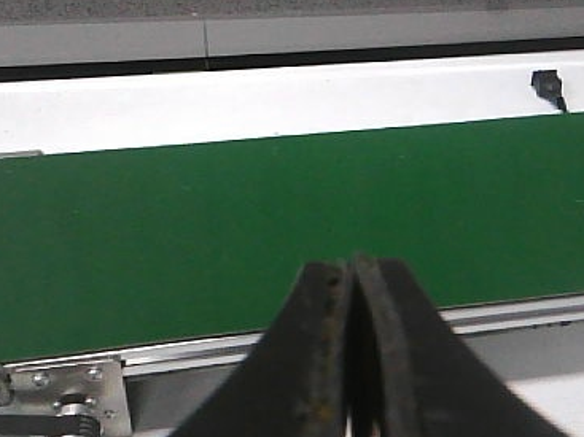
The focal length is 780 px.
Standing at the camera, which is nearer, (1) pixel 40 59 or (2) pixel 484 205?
(2) pixel 484 205

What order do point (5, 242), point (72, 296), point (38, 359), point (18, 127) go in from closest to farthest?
point (38, 359) → point (72, 296) → point (5, 242) → point (18, 127)

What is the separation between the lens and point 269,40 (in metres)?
0.669

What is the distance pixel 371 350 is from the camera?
0.102 metres

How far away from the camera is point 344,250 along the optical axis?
17.05 inches

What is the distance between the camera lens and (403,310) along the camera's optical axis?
0.100 m

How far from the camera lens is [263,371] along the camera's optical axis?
0.283 feet

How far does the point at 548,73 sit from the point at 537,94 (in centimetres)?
2.3

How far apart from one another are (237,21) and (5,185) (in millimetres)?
260

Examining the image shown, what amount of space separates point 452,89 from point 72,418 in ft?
1.350

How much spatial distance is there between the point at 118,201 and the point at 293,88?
0.793ft

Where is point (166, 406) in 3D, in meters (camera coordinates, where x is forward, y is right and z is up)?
(0.449, -0.068, -0.101)

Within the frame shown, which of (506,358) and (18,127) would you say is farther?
(18,127)

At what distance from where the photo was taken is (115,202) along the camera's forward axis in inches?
18.16

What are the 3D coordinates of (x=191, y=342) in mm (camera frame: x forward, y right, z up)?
(396, -48, -60)

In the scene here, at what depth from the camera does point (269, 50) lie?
67.7 centimetres

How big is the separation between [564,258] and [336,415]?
37.4 centimetres

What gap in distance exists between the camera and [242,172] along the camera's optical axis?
0.478 meters

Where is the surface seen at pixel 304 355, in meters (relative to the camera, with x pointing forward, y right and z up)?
(0.090, 0.002, -0.015)

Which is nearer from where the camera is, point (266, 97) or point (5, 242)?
point (5, 242)

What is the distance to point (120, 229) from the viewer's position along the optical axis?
44.6 cm

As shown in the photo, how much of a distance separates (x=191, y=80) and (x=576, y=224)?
1.168 feet

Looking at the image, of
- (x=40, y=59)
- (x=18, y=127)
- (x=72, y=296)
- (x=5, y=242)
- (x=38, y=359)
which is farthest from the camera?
(x=40, y=59)
